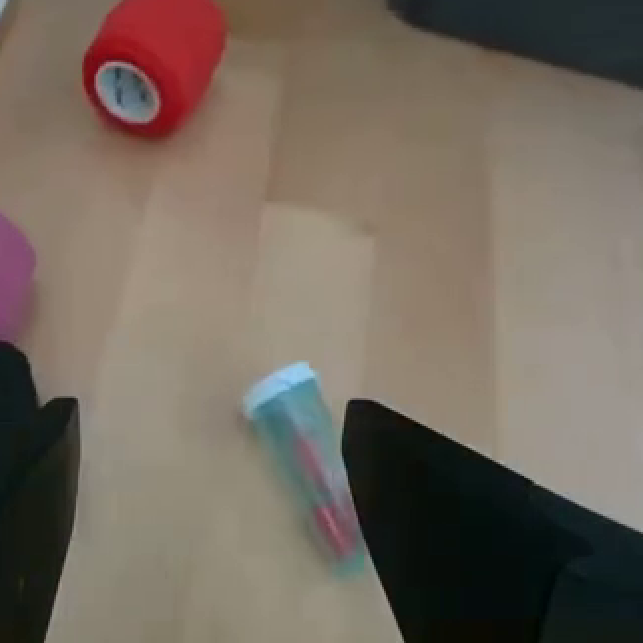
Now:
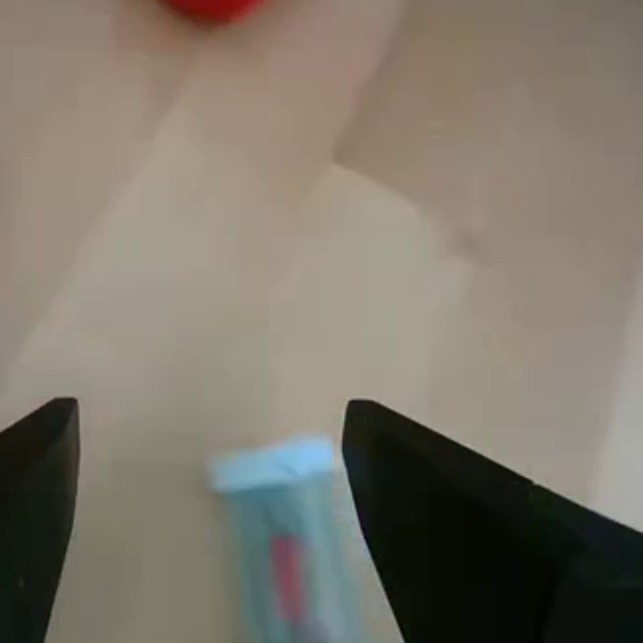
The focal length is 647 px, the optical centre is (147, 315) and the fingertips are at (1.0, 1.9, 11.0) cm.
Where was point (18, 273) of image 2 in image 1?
[85, 322]
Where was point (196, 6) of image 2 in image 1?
[147, 130]
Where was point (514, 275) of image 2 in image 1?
[403, 240]
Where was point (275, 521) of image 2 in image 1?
[289, 417]
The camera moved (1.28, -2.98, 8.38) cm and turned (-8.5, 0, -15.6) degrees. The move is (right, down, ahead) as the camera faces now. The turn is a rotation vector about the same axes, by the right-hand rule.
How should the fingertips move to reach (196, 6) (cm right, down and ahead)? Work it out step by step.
Same point in image 1: (147, 130)
Lens distortion: small
With the camera's turn undone = (147, 130) rotated by (8.5, 0, 15.6) degrees = (213, 29)
Parallax in y = 29 - 6 = 23 px
Pixels from centre = 29 - 315 = -286 px
Depth = (focal length * move down - pixels from centre * move ahead) / parallax = (647 * (-2.98) - (-286) * 8.38) / 23 = (-1928.06 - (-2396.68)) / 23 = 468.62 / 23 = 20.4 cm
Right of the camera = (x - centre x) * depth / focal length = (196 - 147) * 20.4 / 647 = 1.5 cm
Down from the camera = (y - centre y) * depth / focal length = (6 - 315) * 20.4 / 647 = -9.7 cm
From the fingertips = (right, down, depth) - fingertips = (1.5, -9.7, 20.4) - (1.0, 1.9, 11.0) = (0.5, -11.6, 9.4) cm
Between the fingers? no
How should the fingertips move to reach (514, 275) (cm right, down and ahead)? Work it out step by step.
Same point in image 1: (403, 240)
Lens distortion: small
With the camera's turn undone = (403, 240) rotated by (8.5, 0, 15.6) degrees = (432, 216)
Parallax in x = 432 - 514 = -82 px
Pixels from centre = 432 - 147 = 285 px
Depth = (focal length * move right - pixels from centre * move ahead) / parallax = (647 * 1.28 - 285 * 8.38) / (-82) = (828.16 - 2388.3) / (-82) = -1560.14 / (-82) = 19.0 cm
Right of the camera = (x - centre x) * depth / focal length = (514 - 147) * 19.0 / 647 = 10.8 cm
Down from the camera = (y - centre y) * depth / focal length = (275 - 315) * 19.0 / 647 = -1.2 cm
From the fingertips = (right, down, depth) - fingertips = (10.8, -1.2, 19.0) - (1.0, 1.9, 11.0) = (9.8, -3.1, 8.0) cm
Between the fingers? no
